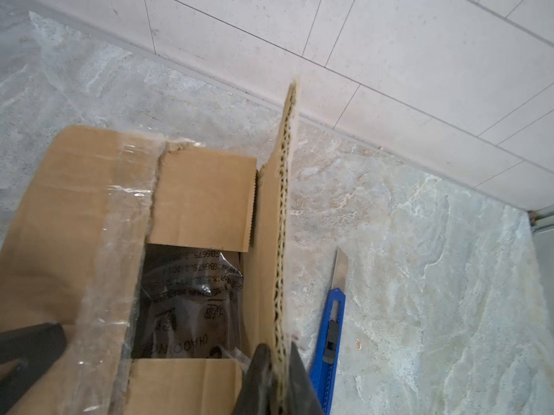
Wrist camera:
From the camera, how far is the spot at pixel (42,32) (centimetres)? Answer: 34.9 centimetres.
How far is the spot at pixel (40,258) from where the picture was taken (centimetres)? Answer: 11.2 centimetres.
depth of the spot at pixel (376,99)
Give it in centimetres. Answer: 38.9 centimetres.
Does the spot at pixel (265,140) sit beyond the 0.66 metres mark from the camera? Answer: No.
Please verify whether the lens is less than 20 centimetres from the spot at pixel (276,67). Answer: No.
